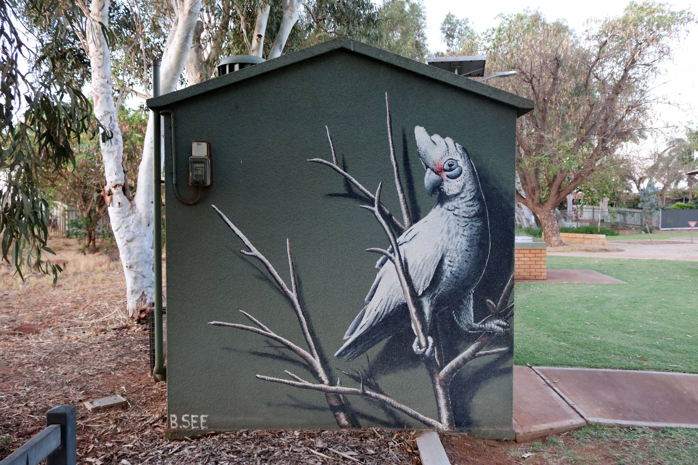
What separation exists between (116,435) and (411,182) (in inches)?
121

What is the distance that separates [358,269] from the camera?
12.3ft

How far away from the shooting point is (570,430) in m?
3.88

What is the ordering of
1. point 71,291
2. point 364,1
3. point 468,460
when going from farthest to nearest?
1. point 364,1
2. point 71,291
3. point 468,460

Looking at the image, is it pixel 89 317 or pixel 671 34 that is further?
pixel 671 34

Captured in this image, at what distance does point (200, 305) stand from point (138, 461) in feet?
3.78

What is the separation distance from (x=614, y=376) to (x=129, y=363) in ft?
17.7

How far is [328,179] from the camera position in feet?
12.2

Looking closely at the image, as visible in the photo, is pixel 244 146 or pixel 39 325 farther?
pixel 39 325

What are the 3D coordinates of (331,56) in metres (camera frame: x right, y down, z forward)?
(-0.14, -1.37, 3.69)

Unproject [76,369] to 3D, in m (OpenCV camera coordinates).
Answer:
(-3.11, 1.56, 5.42)

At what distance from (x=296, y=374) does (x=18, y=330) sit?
19.1 ft

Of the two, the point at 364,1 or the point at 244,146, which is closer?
the point at 244,146

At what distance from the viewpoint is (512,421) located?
377 centimetres

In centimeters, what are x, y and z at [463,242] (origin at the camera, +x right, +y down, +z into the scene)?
(90, 8, 373)

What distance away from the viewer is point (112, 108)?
7.11 m

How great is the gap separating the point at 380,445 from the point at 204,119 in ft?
9.20

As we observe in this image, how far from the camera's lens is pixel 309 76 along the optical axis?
3711mm

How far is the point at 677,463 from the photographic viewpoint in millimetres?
3350

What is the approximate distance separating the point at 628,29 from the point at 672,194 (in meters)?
37.5

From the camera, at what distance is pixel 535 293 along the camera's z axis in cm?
960

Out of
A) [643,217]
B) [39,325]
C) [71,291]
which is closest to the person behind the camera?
[39,325]

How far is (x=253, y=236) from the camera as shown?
3.71 m
